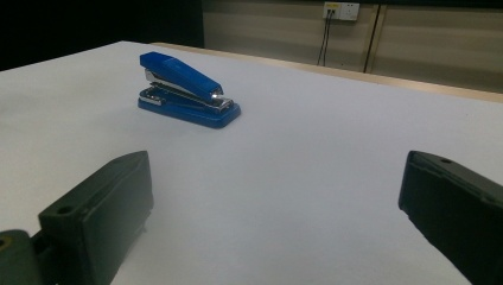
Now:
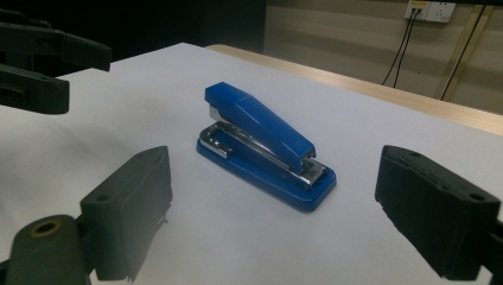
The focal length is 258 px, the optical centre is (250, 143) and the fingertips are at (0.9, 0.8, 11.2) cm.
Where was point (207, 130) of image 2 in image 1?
[145, 90]
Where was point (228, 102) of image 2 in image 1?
[157, 62]
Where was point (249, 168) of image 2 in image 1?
[178, 108]
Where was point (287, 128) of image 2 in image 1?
[201, 76]
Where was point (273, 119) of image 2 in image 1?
[190, 71]
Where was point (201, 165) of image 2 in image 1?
[141, 115]
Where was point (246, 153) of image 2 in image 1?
[175, 100]
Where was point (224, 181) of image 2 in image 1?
[159, 120]
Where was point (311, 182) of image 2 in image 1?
[220, 108]
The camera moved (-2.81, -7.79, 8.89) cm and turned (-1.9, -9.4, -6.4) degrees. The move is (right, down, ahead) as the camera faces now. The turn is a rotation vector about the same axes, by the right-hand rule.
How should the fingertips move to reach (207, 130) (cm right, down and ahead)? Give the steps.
In image 1: (145, 90)
Lens distortion: small
Without the rotation = (145, 90) rotated by (1.9, 9.4, 6.4) degrees = (198, 75)
Shift in y = 75 - 130 = -55 px
Pixels from centre = 75 - 143 = -68 px
Depth = (focal length * move down - pixels from centre * move ahead) / shift = (258 * (-7.79) - (-68) * 8.89) / (-55) = (-2009.82 - (-604.52)) / (-55) = -1405.3 / (-55) = 25.6 cm
Right of the camera = (x - centre x) * depth / focal length = (207 - 250) * 25.6 / 258 = -4.3 cm
Down from the camera = (y - centre y) * depth / focal length = (130 - 143) * 25.6 / 258 = -1.3 cm
Offset = (right, down, depth) - fingertips = (-4.3, -1.3, 25.6) - (0.9, 0.8, 11.2) = (-5.2, -2.1, 14.4) cm
Between the fingers? no
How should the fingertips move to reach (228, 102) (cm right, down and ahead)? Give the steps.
In image 1: (157, 62)
Lens distortion: small
Without the rotation = (157, 62) rotated by (1.9, 9.4, 6.4) degrees = (211, 49)
Shift in y = 49 - 102 = -53 px
Pixels from centre = 49 - 143 = -94 px
Depth = (focal length * move down - pixels from centre * move ahead) / shift = (258 * (-7.79) - (-94) * 8.89) / (-53) = (-2009.82 - (-835.66)) / (-53) = -1174.16 / (-53) = 22.2 cm
Right of the camera = (x - centre x) * depth / focal length = (228 - 250) * 22.2 / 258 = -1.9 cm
Down from the camera = (y - centre y) * depth / focal length = (102 - 143) * 22.2 / 258 = -3.5 cm
Offset = (right, down, depth) - fingertips = (-1.9, -3.5, 22.2) - (0.9, 0.8, 11.2) = (-2.8, -4.3, 11.0) cm
Between the fingers? no
